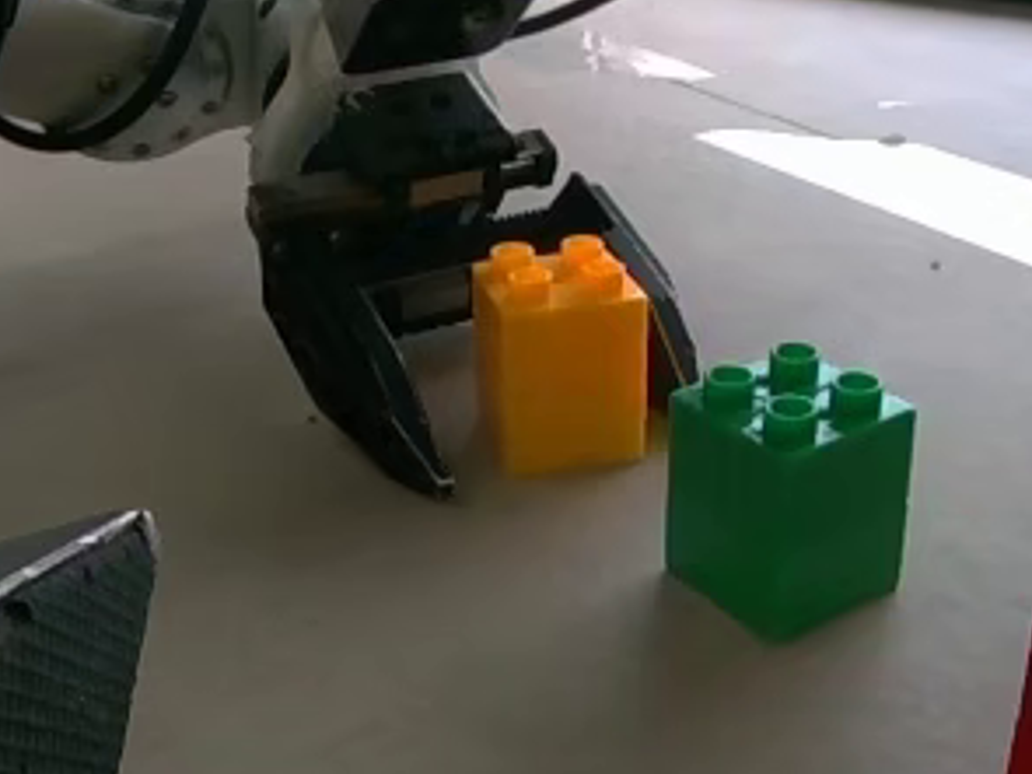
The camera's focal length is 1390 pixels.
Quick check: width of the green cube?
4.2 centimeters
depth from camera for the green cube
22.8 centimeters
